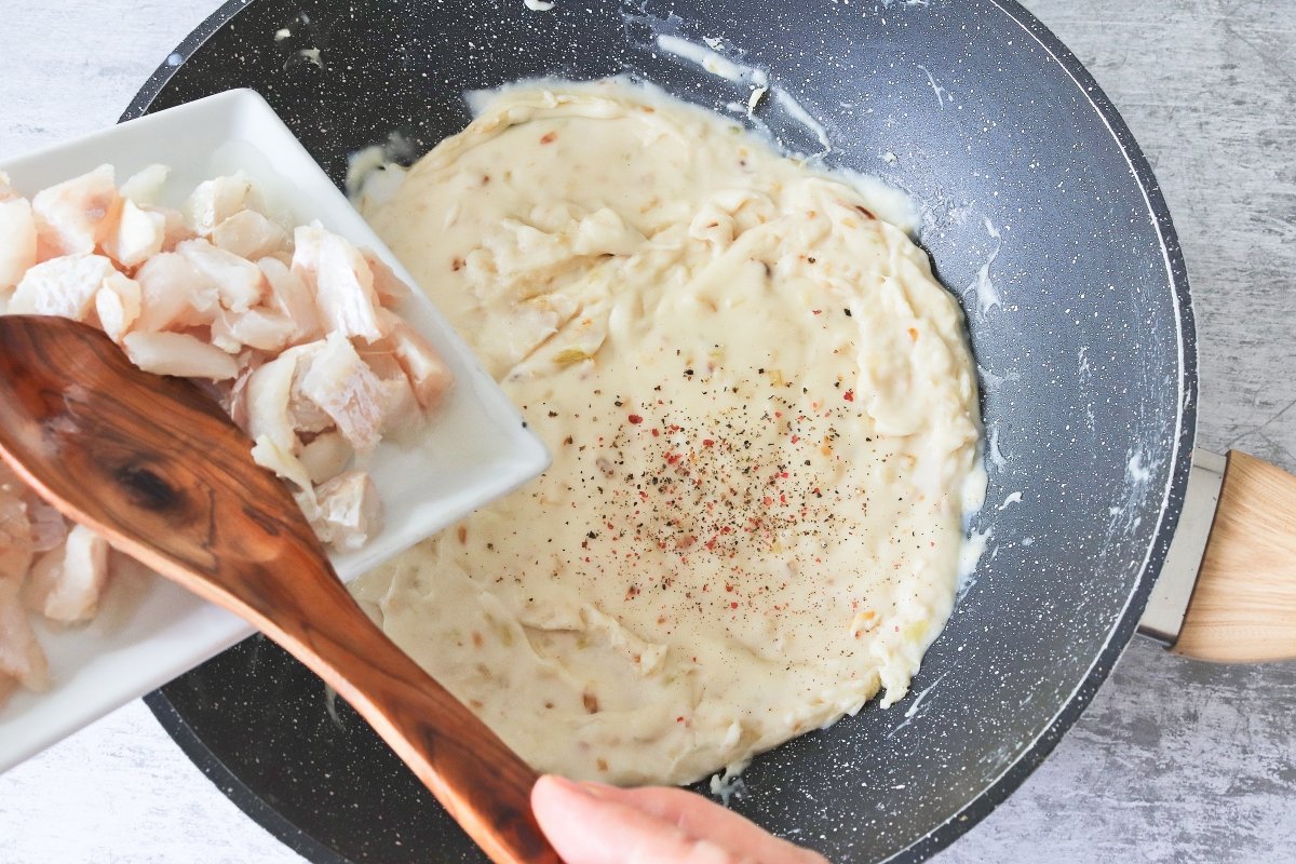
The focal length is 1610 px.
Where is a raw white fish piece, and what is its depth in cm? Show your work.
Position in the image: (337, 281)
Opposite edges: (304, 226), (372, 338)
Apparent span = sqrt((372 - 304)**2 + (338 - 226)**2) = 131 px
Physical span ~ 3.2 cm
Depth = focal length * physical span / apparent span = 1610 * 3.2 / 131 = 39.3 cm
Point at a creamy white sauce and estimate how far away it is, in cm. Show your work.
Position in the image: (682, 440)
Opposite edges: (624, 86), (733, 760)
Apparent span = sqrt((733 - 624)**2 + (760 - 86)**2) = 683 px
Physical span ~ 19.9 cm
Depth = focal length * physical span / apparent span = 1610 * 19.9 / 683 = 46.9 cm
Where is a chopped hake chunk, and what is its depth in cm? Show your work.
Position in the image: (346, 391)
Opposite edges: (324, 339), (375, 444)
Apparent span = sqrt((375 - 324)**2 + (444 - 339)**2) = 117 px
Physical span ~ 2.7 cm
Depth = focal length * physical span / apparent span = 1610 * 2.7 / 117 = 37.2 cm
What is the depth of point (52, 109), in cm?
51.0
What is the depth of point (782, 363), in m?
0.475
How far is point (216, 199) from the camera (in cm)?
39.7
